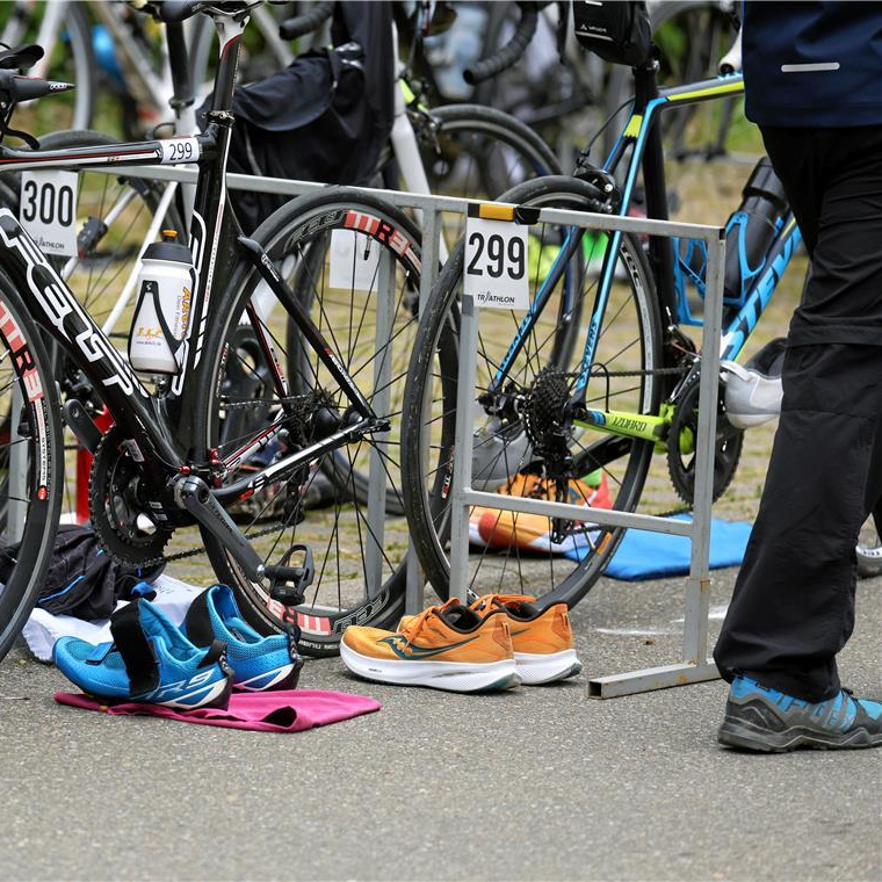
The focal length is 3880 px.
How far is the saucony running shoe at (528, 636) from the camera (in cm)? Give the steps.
Edge pixels: (470, 607), (568, 607)
Actual size across the view: about 22.1 cm
Apparent size = 568 - 470 = 98 px
Depth = focal length * actual size / apparent size = 3880 * 22.1 / 98 = 875.0 cm
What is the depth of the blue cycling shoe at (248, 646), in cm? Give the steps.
Edge pixels: (189, 607), (295, 687)
Actual size across the view: about 28.8 cm
Apparent size = sqrt((295 - 189)^2 + (687 - 607)^2) = 133 px
Depth = focal length * actual size / apparent size = 3880 * 28.8 / 133 = 840.2 cm
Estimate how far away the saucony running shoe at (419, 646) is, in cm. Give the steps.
Edge pixels: (339, 646), (512, 646)
Actual size across the view: about 38.5 cm
Apparent size = 512 - 339 = 173 px
Depth = focal length * actual size / apparent size = 3880 * 38.5 / 173 = 863.5 cm
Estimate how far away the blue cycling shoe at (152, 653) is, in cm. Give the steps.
Edge pixels: (53, 652), (230, 673)
Actual size across the view: about 37.1 cm
Apparent size = sqrt((230 - 53)^2 + (673 - 652)^2) = 178 px
Depth = focal length * actual size / apparent size = 3880 * 37.1 / 178 = 808.7 cm
